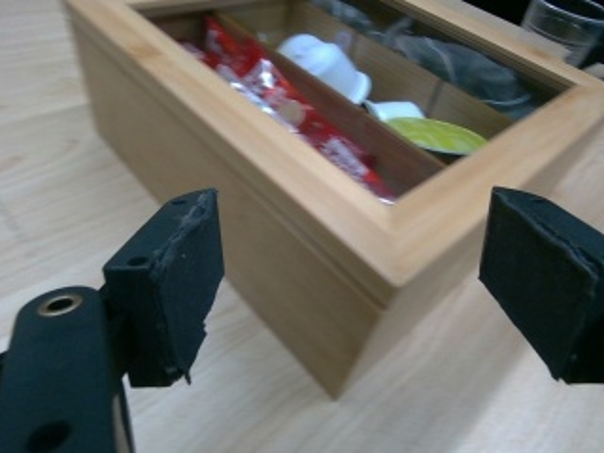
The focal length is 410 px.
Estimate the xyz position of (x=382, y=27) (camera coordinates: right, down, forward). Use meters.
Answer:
(0.061, -0.150, 0.305)

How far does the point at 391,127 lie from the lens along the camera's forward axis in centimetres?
20.5

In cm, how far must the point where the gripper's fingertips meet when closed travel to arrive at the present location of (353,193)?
3.2

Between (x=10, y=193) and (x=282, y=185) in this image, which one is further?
(x=10, y=193)

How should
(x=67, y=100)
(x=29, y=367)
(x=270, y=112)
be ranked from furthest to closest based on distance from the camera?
(x=67, y=100), (x=270, y=112), (x=29, y=367)

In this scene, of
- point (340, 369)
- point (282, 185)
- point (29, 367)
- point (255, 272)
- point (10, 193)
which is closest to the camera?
point (29, 367)

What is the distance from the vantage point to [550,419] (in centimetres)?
18.2

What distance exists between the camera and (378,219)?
0.429ft

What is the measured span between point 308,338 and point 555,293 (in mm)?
108

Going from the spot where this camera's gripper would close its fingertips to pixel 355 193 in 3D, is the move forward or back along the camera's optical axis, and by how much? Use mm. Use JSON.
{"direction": "forward", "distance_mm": 31}

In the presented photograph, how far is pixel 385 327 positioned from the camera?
14.2 cm

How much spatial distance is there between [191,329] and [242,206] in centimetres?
8.2

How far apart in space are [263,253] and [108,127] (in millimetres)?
150

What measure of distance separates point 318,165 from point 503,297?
77 mm

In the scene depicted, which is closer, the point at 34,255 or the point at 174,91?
the point at 174,91

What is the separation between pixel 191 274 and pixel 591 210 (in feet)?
1.050

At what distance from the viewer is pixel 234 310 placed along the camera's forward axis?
19.9cm

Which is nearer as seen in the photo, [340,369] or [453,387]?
[340,369]

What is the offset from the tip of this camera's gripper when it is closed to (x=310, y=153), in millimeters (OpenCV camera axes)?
(-8, -22, 42)

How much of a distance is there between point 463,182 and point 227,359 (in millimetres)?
124

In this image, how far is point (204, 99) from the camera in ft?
0.543

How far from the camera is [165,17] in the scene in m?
0.247

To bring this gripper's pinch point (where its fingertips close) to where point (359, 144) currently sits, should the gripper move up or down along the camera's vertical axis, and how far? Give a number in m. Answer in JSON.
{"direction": "up", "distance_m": 0.037}

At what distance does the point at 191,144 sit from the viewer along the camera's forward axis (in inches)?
6.83

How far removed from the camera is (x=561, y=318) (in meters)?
0.075

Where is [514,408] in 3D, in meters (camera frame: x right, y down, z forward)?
(0.098, 0.084, 0.183)

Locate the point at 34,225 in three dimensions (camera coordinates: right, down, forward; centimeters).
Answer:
(-13.8, -0.1, 21.9)
